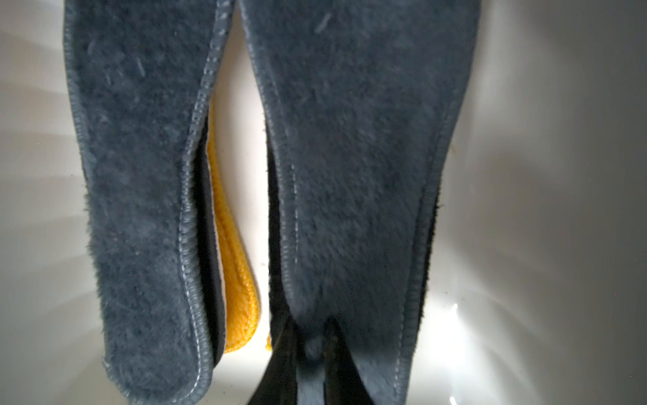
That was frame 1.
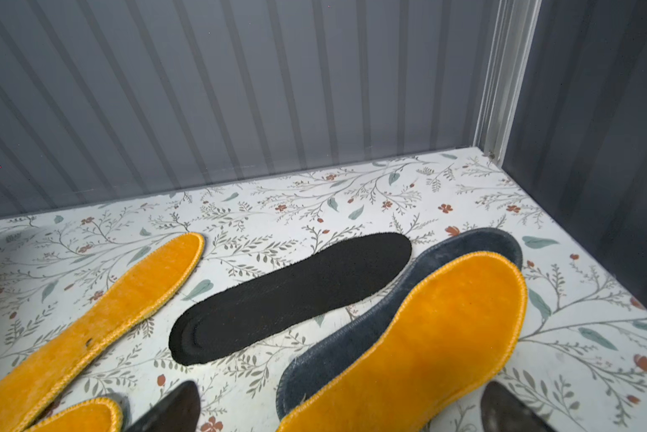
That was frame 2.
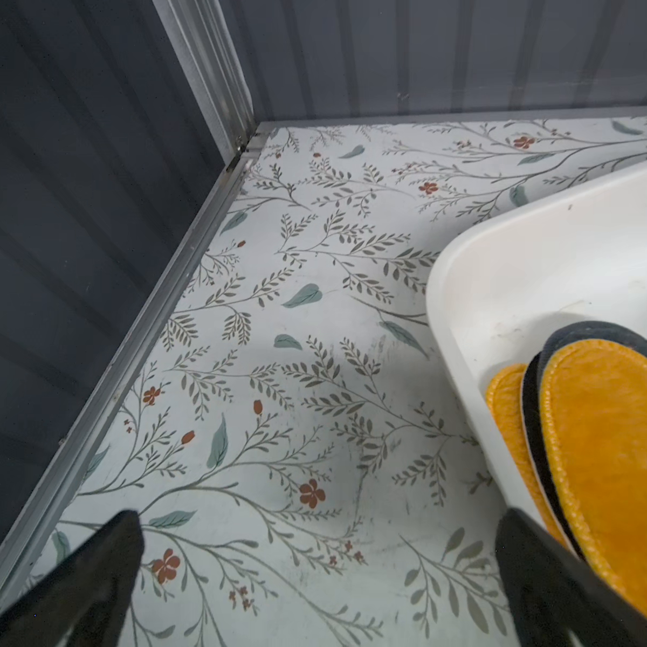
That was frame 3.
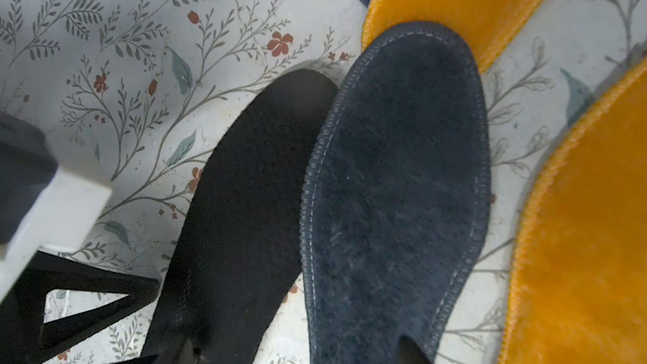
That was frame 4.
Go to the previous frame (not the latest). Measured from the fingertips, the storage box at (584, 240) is 209 mm away.
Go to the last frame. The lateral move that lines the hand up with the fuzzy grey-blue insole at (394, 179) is 45 mm right.
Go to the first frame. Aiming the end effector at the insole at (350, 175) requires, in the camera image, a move up.
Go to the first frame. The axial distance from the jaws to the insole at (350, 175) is 7 mm.
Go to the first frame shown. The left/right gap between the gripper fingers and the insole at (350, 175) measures 11 mm right.
